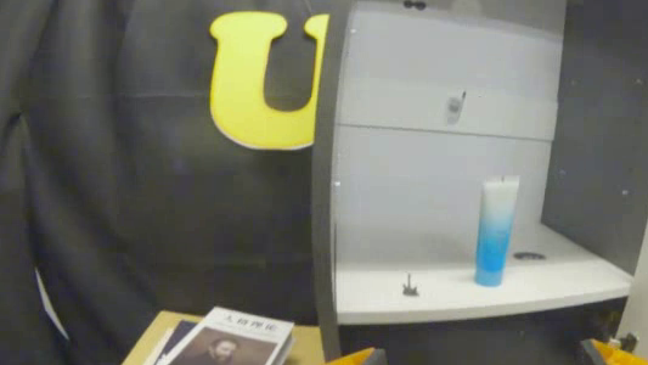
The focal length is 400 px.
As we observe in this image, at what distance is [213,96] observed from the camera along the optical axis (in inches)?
30.96

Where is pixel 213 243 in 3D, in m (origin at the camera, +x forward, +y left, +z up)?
(0.837, 0.256, -0.148)

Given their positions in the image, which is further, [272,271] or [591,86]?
[272,271]

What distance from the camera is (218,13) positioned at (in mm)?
773

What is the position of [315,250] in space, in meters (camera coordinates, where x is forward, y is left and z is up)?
(0.320, 0.009, -0.062)

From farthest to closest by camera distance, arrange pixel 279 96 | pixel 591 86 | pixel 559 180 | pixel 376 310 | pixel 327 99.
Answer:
pixel 279 96 → pixel 559 180 → pixel 591 86 → pixel 376 310 → pixel 327 99

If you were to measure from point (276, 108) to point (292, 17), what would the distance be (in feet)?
0.74

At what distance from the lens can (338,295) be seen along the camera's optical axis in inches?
15.22

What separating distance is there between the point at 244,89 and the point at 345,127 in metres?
0.30

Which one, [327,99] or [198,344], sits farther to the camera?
[198,344]

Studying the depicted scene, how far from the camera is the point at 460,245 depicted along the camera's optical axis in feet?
1.73

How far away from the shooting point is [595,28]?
17.80 inches

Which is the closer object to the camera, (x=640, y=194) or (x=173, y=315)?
(x=640, y=194)

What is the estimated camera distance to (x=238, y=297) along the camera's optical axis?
2.835 feet

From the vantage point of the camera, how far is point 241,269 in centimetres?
85.0

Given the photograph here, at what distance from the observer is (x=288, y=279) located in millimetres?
857

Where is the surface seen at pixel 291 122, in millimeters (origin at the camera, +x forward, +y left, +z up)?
(798, 72, 136)

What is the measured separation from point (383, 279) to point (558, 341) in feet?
1.18

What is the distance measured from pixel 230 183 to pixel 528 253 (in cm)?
59.7

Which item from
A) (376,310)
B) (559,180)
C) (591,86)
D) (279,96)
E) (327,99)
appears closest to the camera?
(327,99)

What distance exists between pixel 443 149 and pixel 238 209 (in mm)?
456

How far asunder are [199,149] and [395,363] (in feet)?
1.94

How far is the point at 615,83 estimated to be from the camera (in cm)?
41.0
